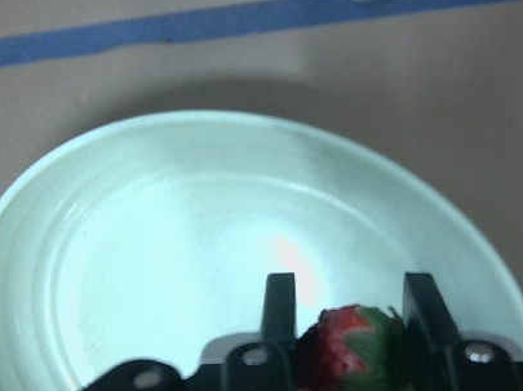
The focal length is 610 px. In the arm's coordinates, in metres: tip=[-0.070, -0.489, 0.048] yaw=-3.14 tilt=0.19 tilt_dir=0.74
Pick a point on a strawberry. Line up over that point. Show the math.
Strawberry: pixel (354, 389)
Where the gripper would land: (351, 313)
Gap right in the image ≈ 0.003 m
Gap up in the image ≈ -0.004 m
Image right, in the arm's axes = (cos(yaw), sin(yaw)) = (cos(-3.14), sin(-3.14)) = (-1.000, -0.002)
Image up, in the arm's axes = (-sin(yaw), cos(yaw)) = (0.002, -1.000)
Move = gap right * image right + gap up * image up = 0.003 * (-1.000, -0.002) + (-0.004) * (0.002, -1.000) = (-0.003, 0.004) m
Goal = tip + move = (-0.070, -0.489) + (-0.003, 0.004) = (-0.073, -0.485) m
Distance to move = sqrt((-0.003)^2 + 0.004^2) = 0.005 m
Lined up already (within 0.02 m)? 0.005 < 0.02, so yes
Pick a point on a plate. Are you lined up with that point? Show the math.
Plate: pixel (133, 245)
Where the gripper would land: (351, 313)
Gap right in the image ≈ -0.081 m
Gap up in the image ≈ -0.007 m, after correcting for the viewing angle (in raw pixels, the point is above the landing spot)
Image right, in the arm's axes = (cos(yaw), sin(yaw)) = (cos(-3.14), sin(-3.14)) = (-1.000, -0.002)
Image up, in the arm's axes = (-sin(yaw), cos(yaw)) = (0.002, -1.000)
Move = gap right * image right + gap up * image up = -0.081 * (-1.000, -0.002) + (-0.007) * (0.002, -1.000) = (0.081, 0.007) m
Goal = tip + move = (-0.070, -0.489) + (0.081, 0.007) = (0.011, -0.482) m
Distance to move = sqrt(0.081^2 + 0.007^2) = 0.081 m
Lined up (within 0.02 m)? 0.081 >= 0.02, so no
